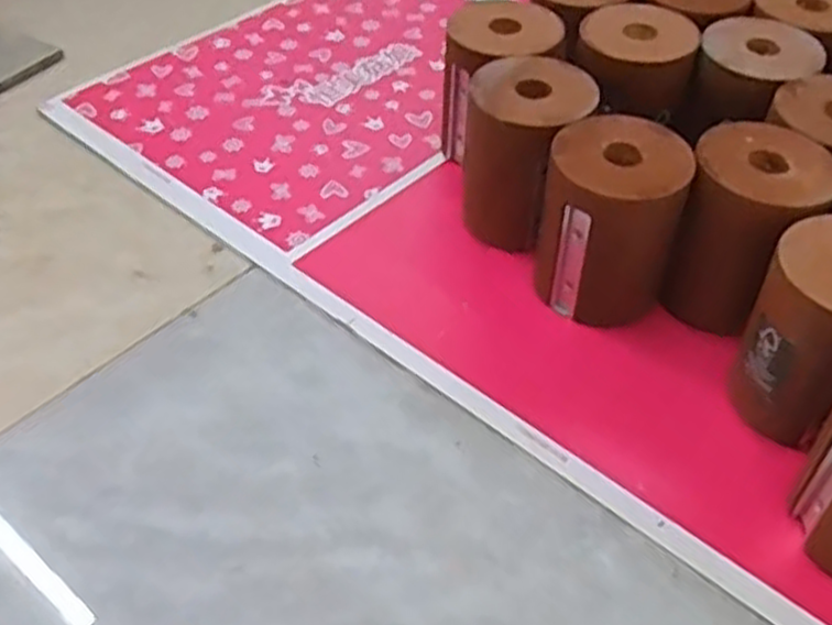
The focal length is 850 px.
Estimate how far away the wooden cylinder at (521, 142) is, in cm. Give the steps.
Opposite edges: (557, 59), (475, 238)
True size: about 12.9 cm
Apparent size = sqrt((557 - 475)^2 + (238 - 59)^2) = 197 px
Depth = focal length * true size / apparent size = 850 * 12.9 / 197 = 55.7 cm
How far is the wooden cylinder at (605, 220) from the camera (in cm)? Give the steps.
Opposite edges: (640, 118), (577, 322)
True size: about 12.9 cm
Apparent size = sqrt((640 - 577)^2 + (322 - 118)^2) = 214 px
Depth = focal length * true size / apparent size = 850 * 12.9 / 214 = 51.2 cm
